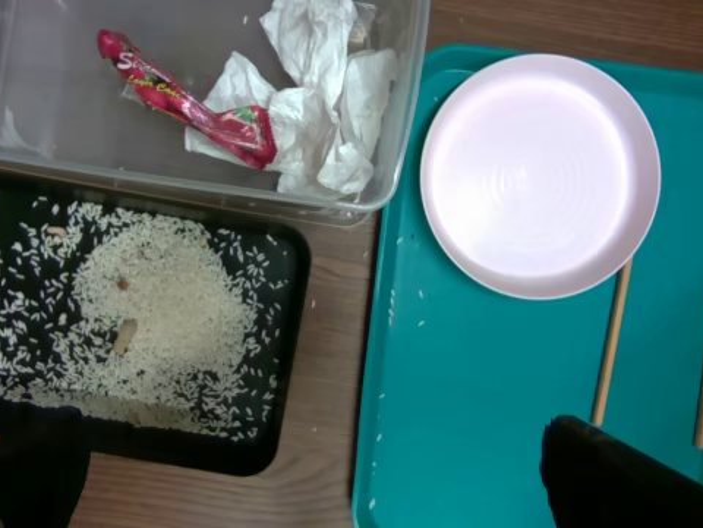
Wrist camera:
How far off is pixel column 205, row 118 from whoever took this picture? No need to be exact. Use a full sentence. Answer: The distance between the lens and pixel column 205, row 118 is 329 mm.
I'm checking: pixel column 437, row 385 further than 200 mm from the camera? Answer: yep
Tell me the distance from the viewpoint to pixel column 202, row 88. No need to be exact. Use a full sentence. Answer: In this image, the depth of pixel column 202, row 88 is roughly 366 mm.
Could you estimate how far pixel column 191, row 110 is from the camera? No need to be exact. Use a full sentence. Answer: Pixel column 191, row 110 has a depth from the camera of 325 mm.
